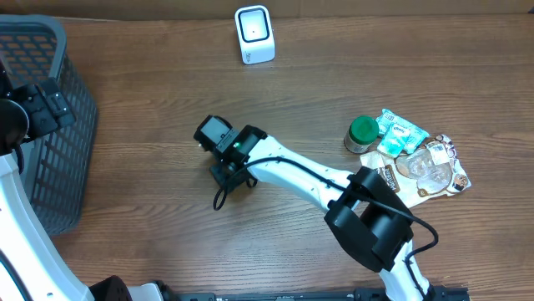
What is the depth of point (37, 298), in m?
0.355
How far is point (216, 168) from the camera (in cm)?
79.1
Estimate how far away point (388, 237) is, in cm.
50.4
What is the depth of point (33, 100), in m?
0.496
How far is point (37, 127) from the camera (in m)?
0.501
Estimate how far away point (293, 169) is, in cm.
55.0
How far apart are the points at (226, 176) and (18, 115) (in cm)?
41.4
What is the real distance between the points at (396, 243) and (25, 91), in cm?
52.6
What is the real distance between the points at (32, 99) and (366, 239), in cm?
46.8
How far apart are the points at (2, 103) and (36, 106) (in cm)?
6.8
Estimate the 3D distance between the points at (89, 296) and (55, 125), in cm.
23.4
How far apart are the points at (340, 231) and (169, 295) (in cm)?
38.9
